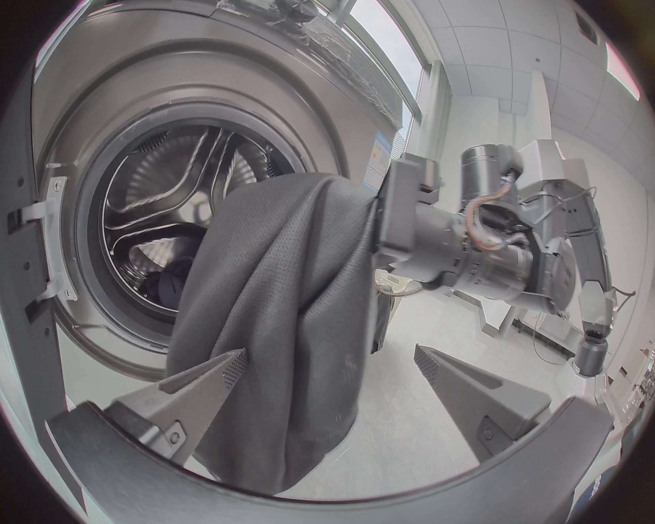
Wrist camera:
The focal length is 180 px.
Tell me which of the surface at (x=440, y=129) and the surface at (x=218, y=163) is more distant from the lens.
A) the surface at (x=440, y=129) B) the surface at (x=218, y=163)
Answer: A
Tell me the distance from the viewpoint to the surface at (x=206, y=206).
A) 26 inches B) 15 inches C) 82 inches D) 46 inches
Answer: B
In terms of depth, which comes first from the camera: the surface at (x=448, y=203) or the surface at (x=174, y=209)?
A) the surface at (x=174, y=209) B) the surface at (x=448, y=203)
Answer: A
What's the distance from my viewpoint to the surface at (x=186, y=148)?
A) 21 inches B) 7 inches C) 12 inches D) 4 inches
Answer: C
Please report the distance between the lens and the surface at (x=452, y=188).
A) 72 inches B) 41 inches
Answer: A
